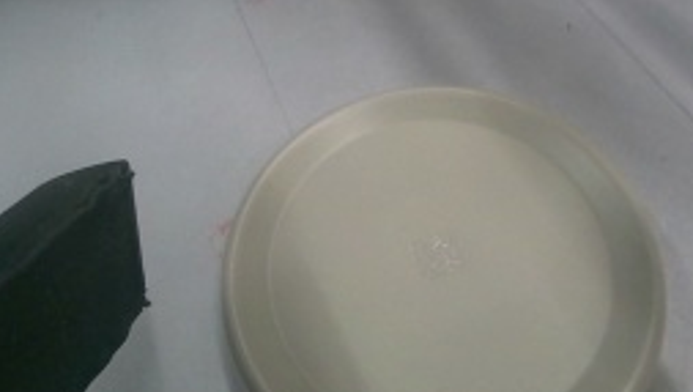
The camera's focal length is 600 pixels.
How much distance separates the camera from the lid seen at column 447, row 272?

13.1 cm

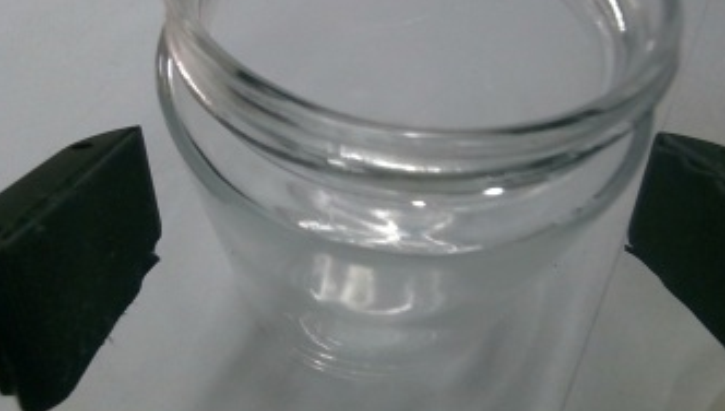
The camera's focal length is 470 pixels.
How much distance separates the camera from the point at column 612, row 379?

14.0 cm

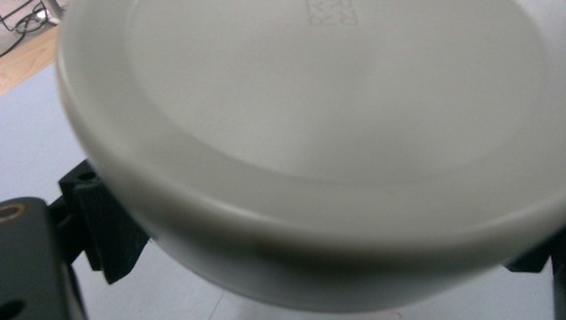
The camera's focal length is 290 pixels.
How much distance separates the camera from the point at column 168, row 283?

18.9 cm

